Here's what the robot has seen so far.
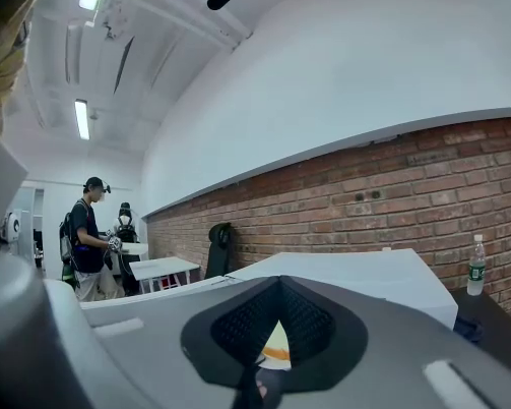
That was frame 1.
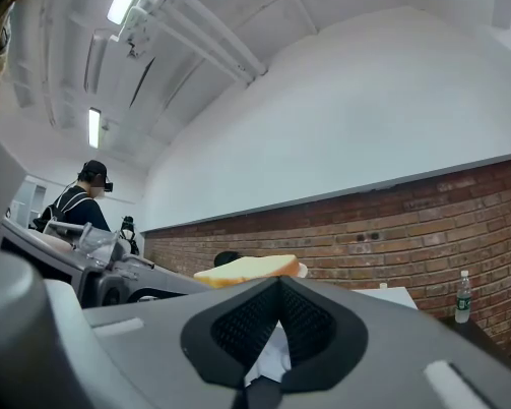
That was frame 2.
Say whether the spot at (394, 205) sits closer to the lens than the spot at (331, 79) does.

Yes

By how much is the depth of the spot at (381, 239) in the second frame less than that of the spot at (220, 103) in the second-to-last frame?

577 mm

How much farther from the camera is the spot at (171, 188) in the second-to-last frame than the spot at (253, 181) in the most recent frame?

774 mm

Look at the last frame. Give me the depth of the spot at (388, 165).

488 mm

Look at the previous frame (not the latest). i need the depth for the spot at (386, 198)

488 mm

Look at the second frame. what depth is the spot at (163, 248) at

2395 mm

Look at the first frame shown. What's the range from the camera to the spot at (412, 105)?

308 mm

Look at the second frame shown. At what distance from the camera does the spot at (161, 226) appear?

2210 mm

